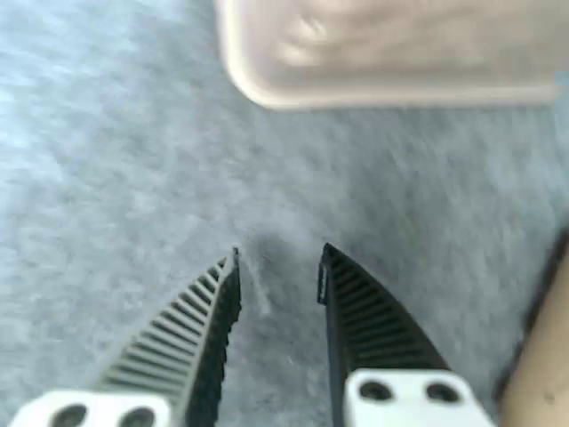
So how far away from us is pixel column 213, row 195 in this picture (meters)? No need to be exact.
Approx. 0.15 meters.
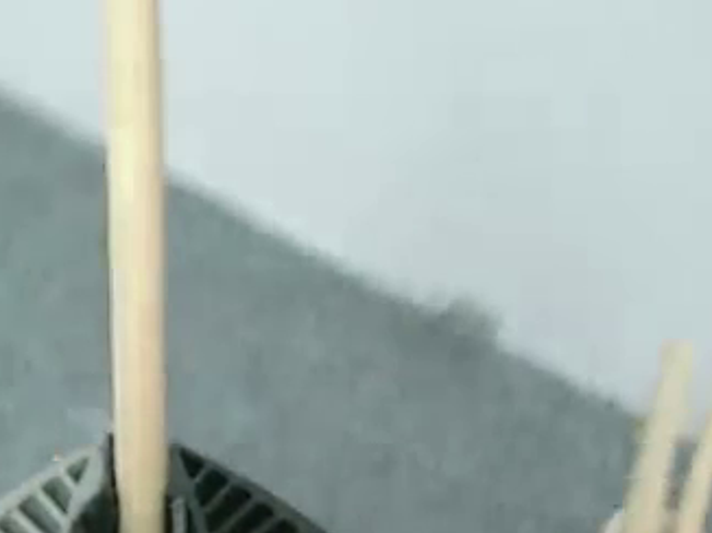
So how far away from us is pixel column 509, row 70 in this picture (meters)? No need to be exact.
Approx. 0.44 meters.
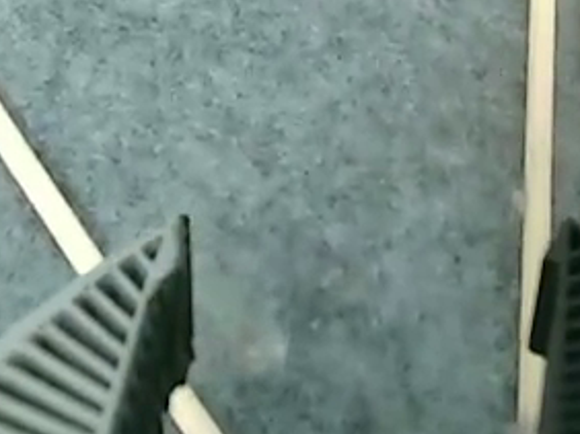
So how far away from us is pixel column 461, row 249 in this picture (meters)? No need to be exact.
Approx. 0.19 meters.
